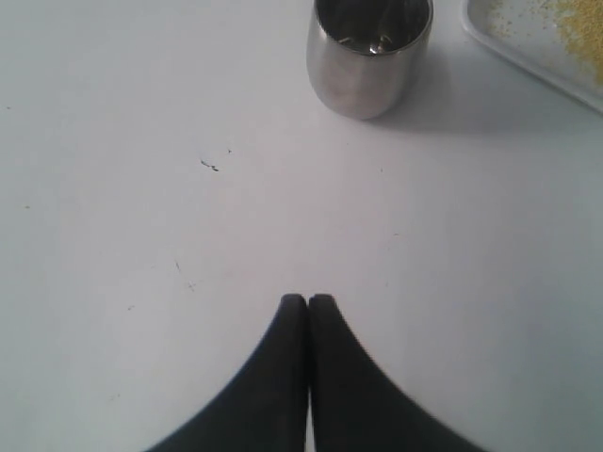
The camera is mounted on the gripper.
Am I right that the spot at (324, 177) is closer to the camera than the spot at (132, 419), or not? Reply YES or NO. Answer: NO.
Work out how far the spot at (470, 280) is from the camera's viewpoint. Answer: 11.3 inches.
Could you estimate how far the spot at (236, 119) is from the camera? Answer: 13.0 inches.
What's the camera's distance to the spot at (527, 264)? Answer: 11.5 inches.
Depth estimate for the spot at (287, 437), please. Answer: 2.4 inches.
